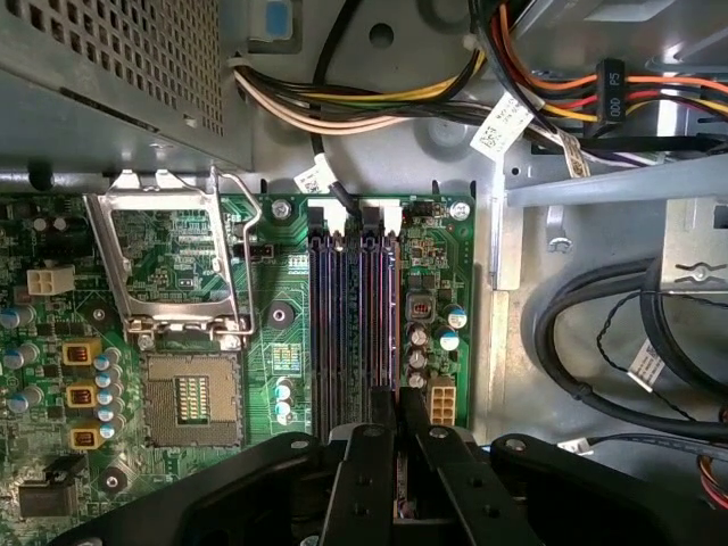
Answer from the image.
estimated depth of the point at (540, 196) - 14.9 centimetres
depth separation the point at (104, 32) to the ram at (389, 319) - 10.2 centimetres
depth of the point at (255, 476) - 9.4 centimetres
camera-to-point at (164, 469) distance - 19.6 centimetres
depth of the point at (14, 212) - 17.9 centimetres
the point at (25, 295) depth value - 17.8 centimetres
